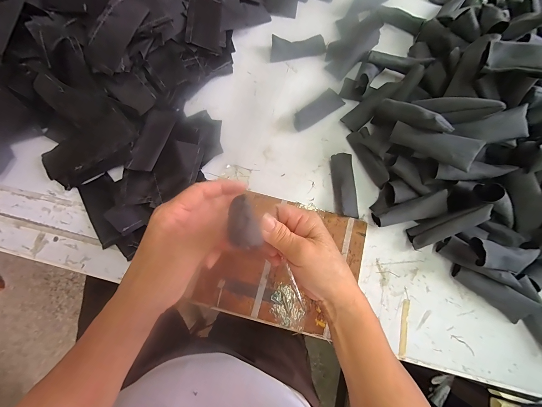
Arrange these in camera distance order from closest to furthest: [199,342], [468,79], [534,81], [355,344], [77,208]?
[355,344], [534,81], [468,79], [77,208], [199,342]

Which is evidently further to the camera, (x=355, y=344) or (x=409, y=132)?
(x=409, y=132)

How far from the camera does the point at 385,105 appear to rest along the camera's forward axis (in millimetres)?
382

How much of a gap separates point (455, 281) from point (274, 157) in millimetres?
345

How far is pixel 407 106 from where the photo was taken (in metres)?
0.343

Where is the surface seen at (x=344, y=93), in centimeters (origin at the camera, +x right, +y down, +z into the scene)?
(14.2, -21.0, 46.5)

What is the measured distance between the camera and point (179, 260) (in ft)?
0.601

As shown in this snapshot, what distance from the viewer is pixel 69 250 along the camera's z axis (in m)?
0.370

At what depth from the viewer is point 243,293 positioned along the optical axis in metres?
0.350

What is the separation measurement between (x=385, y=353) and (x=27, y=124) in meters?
0.603

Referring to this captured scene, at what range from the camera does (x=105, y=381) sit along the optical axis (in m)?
0.203

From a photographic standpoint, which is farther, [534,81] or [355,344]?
[534,81]

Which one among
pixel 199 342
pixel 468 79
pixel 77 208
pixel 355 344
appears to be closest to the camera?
pixel 355 344

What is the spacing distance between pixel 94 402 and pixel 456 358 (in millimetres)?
438

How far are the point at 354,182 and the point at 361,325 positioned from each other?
0.238 metres

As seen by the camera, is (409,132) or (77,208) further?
(77,208)

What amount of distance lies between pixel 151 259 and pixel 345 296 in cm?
16.5

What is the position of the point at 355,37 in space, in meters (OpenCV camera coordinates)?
(0.153, -0.299, 0.438)

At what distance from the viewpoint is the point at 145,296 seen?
0.180m

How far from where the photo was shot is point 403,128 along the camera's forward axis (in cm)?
33.6

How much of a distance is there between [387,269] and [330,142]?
228 mm

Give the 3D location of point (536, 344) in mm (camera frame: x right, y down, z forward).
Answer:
(381, 201, 347)

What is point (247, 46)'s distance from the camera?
0.487 metres
